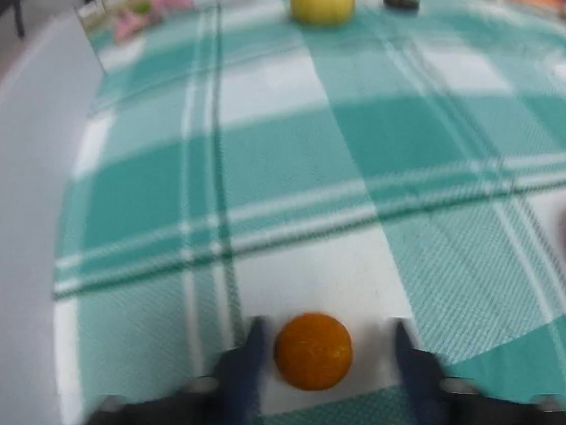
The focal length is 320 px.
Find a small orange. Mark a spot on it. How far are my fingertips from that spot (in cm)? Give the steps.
Where the fingertips would meet: at (327, 326), depth: about 13.1 cm
Small orange: at (312, 347), depth: about 11.4 cm
Forward = object depth - fingertip depth = 11.4 - 13.1 = -1.7 cm
Right of the fingertips: about -0.5 cm
Down from the fingertips: about 0.4 cm
Straight-line distance = sqrt(forward^2 + right^2 + down^2) = sqrt((-1.7)^2 + (-0.5)^2 + 0.4^2) = 1.8 cm
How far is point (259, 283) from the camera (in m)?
0.15
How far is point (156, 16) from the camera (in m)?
0.29
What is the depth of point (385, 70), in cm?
22.5
